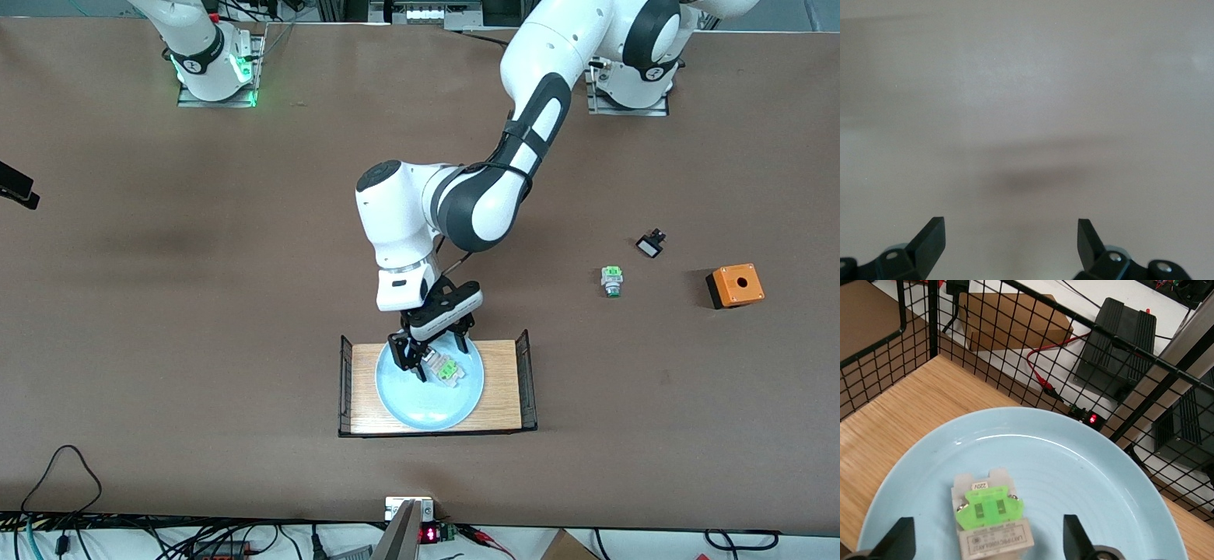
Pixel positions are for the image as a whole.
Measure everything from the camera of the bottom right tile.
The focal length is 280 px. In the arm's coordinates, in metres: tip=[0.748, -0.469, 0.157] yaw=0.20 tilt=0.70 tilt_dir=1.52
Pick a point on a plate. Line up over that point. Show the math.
Plate: at (1097, 480)
Going straight down, the gripper lands at: (990, 523)
Gap right in the picture ≈ 0.078 m
Gap up in the picture ≈ 0.032 m
Picture right, in the arm's axes = (cos(yaw), sin(yaw)) = (cos(0.20), sin(0.20)) = (0.980, 0.199)
Picture up, in the arm's axes = (-sin(yaw), cos(yaw)) = (-0.199, 0.980)
Move = gap right * picture right + gap up * picture up = 0.078 * (0.980, 0.199) + 0.032 * (-0.199, 0.980) = (0.070, 0.047) m
New position = tip + move = (0.748, -0.469) + (0.070, 0.047) = (0.818, -0.422) m
Length of the move = sqrt(0.070^2 + 0.047^2) = 0.084 m
Lined up already (within 0.02 m)? 0.084 >= 0.02, so no
